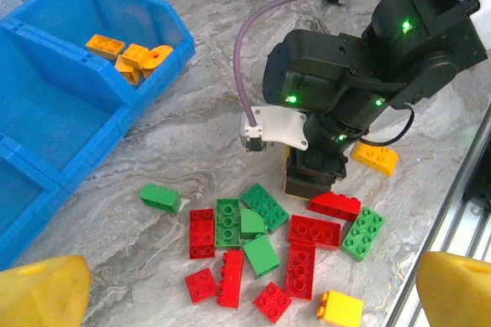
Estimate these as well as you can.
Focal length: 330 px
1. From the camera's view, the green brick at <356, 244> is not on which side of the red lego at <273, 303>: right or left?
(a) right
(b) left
(b)
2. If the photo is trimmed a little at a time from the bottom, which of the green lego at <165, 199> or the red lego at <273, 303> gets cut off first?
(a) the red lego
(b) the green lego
(a)
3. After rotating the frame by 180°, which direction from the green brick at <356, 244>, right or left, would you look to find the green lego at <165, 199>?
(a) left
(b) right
(b)
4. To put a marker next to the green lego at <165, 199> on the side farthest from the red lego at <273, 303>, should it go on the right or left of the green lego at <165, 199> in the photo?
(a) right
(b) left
(b)
